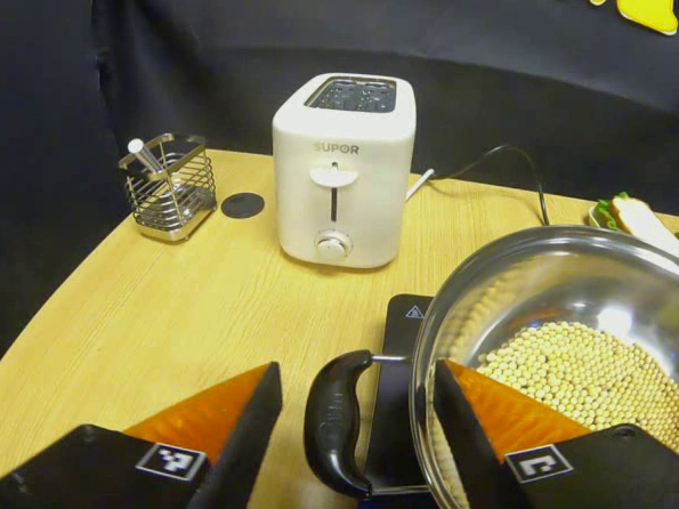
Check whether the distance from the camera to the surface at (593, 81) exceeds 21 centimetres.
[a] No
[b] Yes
[b]
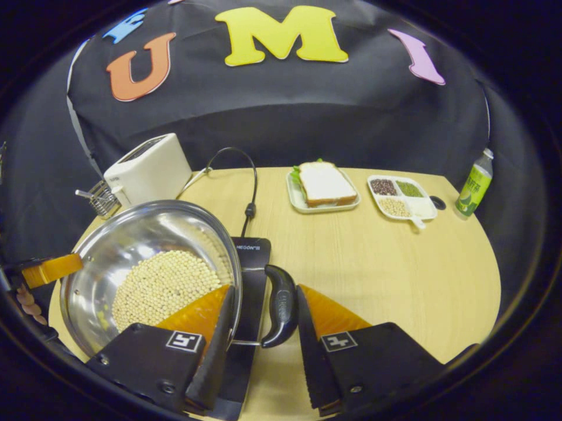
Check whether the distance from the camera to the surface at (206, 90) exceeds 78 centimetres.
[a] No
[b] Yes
[a]
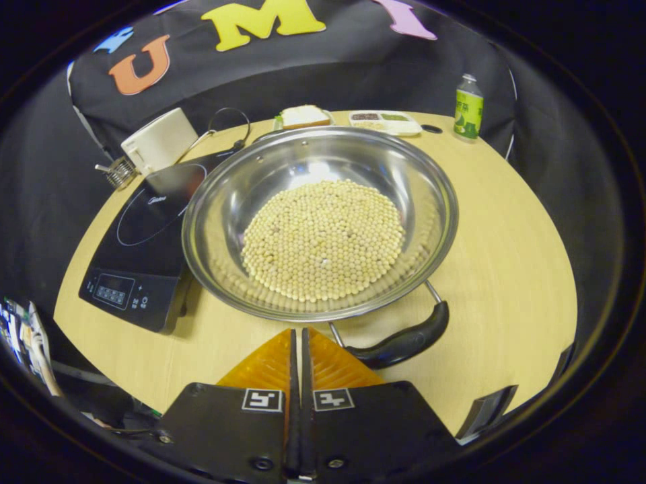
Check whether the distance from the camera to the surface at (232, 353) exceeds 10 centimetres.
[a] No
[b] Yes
[b]
